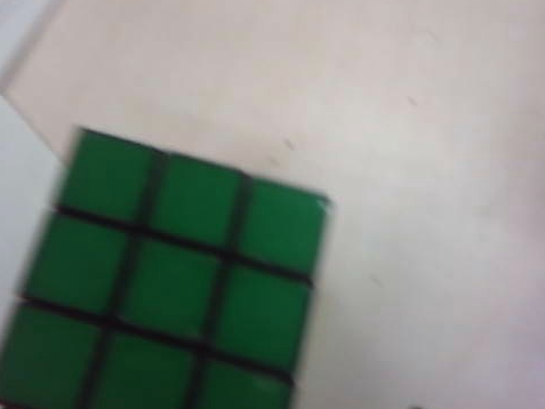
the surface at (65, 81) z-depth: 0.173m
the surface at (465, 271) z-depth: 0.169m
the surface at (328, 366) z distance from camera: 0.157m
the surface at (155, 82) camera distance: 0.177m
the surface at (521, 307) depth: 0.168m
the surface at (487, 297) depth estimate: 0.168m
